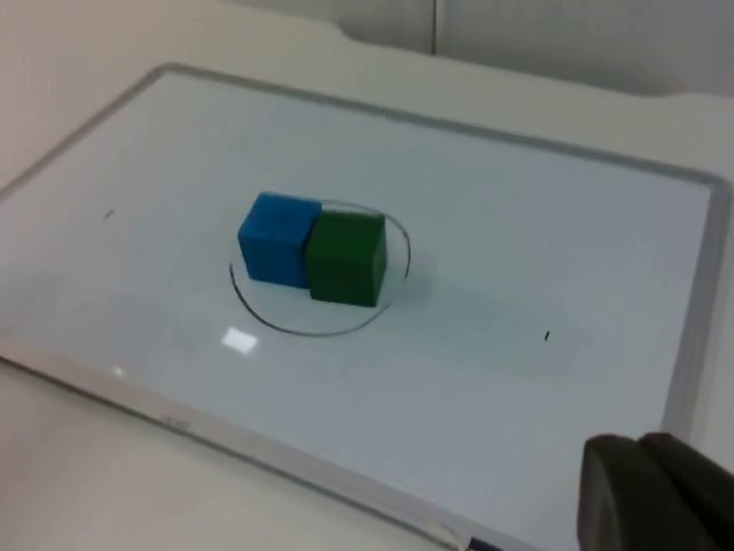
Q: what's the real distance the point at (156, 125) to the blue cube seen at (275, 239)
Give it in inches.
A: It comes to 11.0in.
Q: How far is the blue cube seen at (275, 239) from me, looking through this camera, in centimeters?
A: Around 48.9cm.
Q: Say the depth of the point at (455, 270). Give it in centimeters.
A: Approximately 53.0cm.
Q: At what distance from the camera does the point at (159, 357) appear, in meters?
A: The point at (159, 357) sits about 0.491m away.
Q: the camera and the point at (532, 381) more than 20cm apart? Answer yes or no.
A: Yes.
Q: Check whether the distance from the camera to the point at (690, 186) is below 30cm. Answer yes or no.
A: No.
